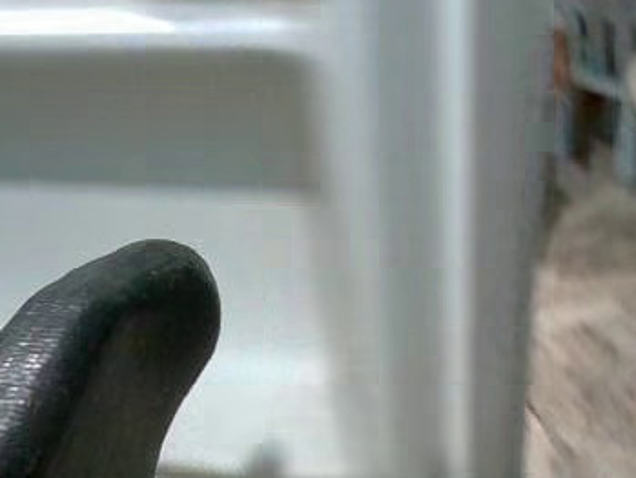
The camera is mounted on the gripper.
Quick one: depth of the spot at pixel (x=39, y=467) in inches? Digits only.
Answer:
2.5
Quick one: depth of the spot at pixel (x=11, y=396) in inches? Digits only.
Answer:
2.6
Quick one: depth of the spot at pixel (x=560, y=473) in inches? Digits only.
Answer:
44.2
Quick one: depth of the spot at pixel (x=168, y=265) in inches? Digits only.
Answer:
3.8
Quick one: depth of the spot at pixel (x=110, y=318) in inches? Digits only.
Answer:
3.0
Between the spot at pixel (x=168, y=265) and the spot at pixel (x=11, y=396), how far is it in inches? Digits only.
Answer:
1.3
